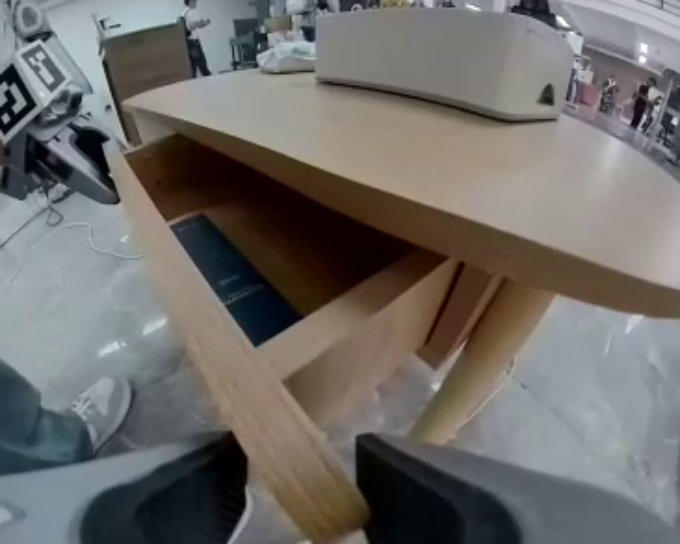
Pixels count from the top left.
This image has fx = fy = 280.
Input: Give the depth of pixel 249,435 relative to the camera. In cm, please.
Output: Looks like 8.1cm.
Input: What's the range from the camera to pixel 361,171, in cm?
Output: Its depth is about 10.7cm.
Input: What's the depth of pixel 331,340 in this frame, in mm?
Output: Somewhere near 105mm.
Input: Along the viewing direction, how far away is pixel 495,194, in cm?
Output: That's 10.2cm.
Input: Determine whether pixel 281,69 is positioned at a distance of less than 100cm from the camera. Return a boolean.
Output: True
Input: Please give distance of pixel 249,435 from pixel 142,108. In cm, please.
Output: Somewhere around 45.1cm.
